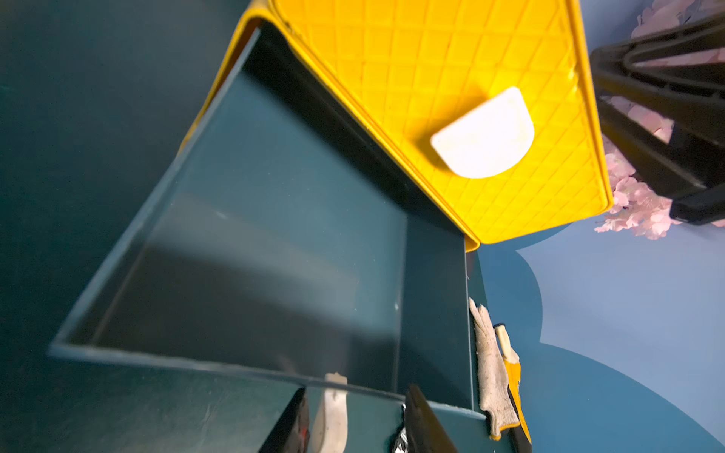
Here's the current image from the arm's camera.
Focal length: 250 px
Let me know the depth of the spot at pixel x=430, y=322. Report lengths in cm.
18.8 centimetres

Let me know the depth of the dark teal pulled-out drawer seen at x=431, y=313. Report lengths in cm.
18.9 centimetres

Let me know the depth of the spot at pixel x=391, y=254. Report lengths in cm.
21.2 centimetres

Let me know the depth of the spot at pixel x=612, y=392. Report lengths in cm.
49.3 centimetres

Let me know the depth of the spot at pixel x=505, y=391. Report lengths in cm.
46.7 centimetres

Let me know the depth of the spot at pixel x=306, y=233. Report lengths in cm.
15.9 centimetres

